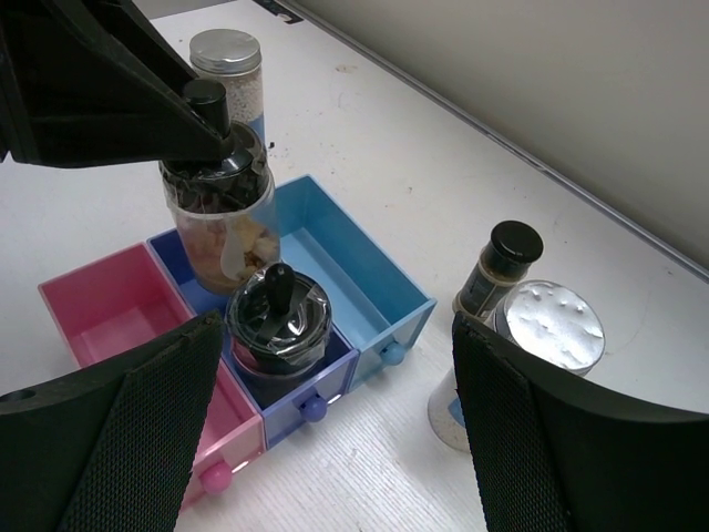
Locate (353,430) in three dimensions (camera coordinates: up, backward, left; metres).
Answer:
(-0.122, -0.333, 0.001)

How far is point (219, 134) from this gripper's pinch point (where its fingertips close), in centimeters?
12.5

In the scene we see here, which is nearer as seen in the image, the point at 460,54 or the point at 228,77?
the point at 228,77

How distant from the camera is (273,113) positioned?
0.559 metres

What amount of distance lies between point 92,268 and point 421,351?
0.879ft

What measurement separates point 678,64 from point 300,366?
498 millimetres

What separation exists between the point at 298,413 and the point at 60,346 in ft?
0.667

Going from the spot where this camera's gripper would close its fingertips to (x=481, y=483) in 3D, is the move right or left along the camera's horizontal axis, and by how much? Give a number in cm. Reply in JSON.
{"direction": "right", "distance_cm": 4.0}

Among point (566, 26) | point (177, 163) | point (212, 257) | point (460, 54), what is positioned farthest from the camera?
point (460, 54)

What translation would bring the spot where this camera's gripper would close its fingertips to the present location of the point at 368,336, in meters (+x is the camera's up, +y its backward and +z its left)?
(-0.039, -0.228, -0.018)

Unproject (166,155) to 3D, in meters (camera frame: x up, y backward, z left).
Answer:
(0.057, -0.209, 0.091)

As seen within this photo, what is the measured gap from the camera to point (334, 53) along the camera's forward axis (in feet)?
2.207

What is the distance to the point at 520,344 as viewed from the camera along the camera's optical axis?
22.4cm

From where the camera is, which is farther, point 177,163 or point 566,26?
point 566,26

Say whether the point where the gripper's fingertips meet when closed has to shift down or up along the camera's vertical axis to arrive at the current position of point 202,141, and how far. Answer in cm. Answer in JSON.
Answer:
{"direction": "up", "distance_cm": 8.0}

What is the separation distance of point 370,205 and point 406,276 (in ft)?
0.529

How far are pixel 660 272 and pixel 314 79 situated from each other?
507mm

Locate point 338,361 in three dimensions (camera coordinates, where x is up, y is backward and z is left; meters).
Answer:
(-0.058, -0.283, 0.011)

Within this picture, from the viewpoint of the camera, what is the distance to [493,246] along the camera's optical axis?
33.4 cm

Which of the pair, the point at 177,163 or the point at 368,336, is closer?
the point at 177,163

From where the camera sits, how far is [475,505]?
0.312 m

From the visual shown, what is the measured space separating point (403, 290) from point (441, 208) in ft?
0.581

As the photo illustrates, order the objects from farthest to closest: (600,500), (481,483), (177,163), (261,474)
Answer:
1. (261,474)
2. (177,163)
3. (481,483)
4. (600,500)

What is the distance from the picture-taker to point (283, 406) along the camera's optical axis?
263 mm

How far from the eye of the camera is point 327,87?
0.614 m

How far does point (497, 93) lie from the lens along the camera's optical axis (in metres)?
0.609

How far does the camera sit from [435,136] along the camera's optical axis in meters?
0.576
